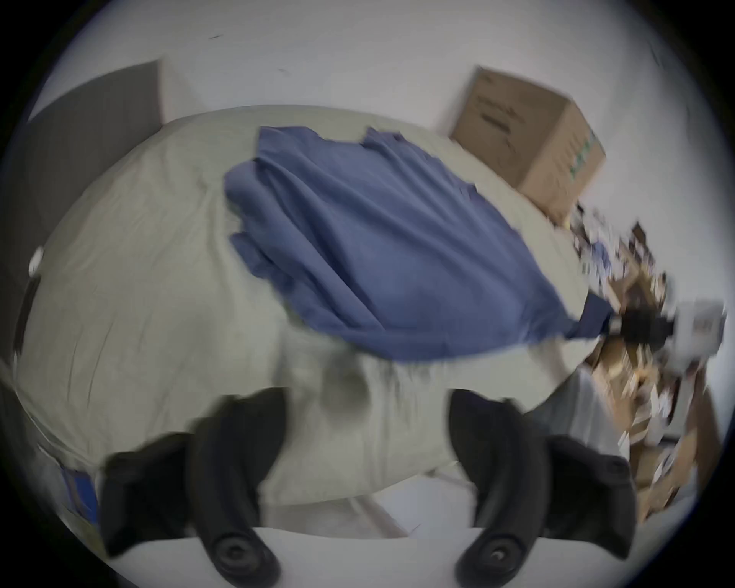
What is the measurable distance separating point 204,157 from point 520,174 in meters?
1.02

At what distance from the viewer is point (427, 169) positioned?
15.68 inches

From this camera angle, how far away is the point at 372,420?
0.14 m

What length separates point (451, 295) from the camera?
22.4 centimetres

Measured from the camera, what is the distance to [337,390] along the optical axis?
14.7 cm

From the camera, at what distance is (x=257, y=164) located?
27.2 centimetres

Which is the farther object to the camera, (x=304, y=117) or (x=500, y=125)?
(x=500, y=125)

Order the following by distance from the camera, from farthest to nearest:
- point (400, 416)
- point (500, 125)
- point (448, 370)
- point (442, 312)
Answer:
point (500, 125), point (442, 312), point (448, 370), point (400, 416)

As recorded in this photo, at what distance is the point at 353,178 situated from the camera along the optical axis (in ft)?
1.01

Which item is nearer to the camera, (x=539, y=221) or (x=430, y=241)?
(x=430, y=241)

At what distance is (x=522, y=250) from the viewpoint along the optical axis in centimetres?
34.3

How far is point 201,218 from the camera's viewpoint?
196 mm

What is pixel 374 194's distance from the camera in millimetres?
293

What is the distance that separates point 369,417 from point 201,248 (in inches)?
8.64

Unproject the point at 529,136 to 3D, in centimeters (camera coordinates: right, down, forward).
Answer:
(64.7, -63.3, 55.2)

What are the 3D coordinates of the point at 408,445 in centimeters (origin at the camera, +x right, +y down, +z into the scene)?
(3.1, 11.2, 13.6)

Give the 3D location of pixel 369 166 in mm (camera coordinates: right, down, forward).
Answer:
(4, -237, 356)

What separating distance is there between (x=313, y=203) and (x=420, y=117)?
1124mm

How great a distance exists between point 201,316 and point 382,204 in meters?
0.25

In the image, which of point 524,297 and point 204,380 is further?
point 524,297

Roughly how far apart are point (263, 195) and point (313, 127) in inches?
16.00

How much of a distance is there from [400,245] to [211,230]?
21.6 centimetres

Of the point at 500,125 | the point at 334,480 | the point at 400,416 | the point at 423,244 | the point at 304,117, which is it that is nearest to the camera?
the point at 334,480
